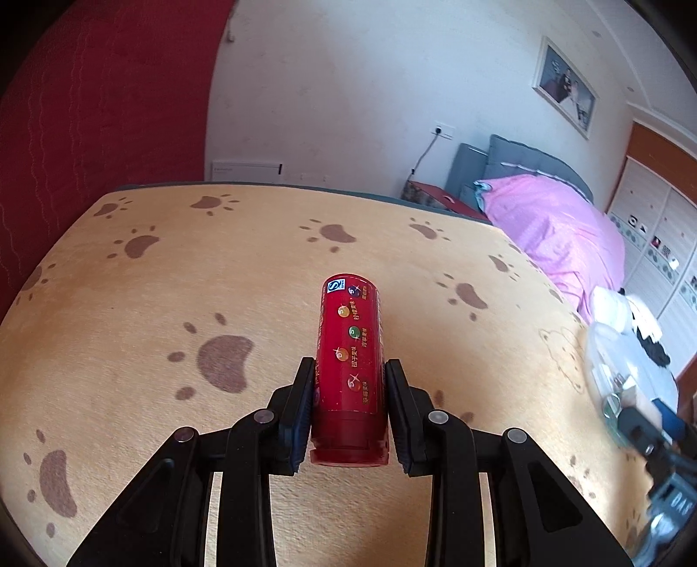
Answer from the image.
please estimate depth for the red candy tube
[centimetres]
9.1cm.
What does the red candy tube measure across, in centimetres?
2.8cm.
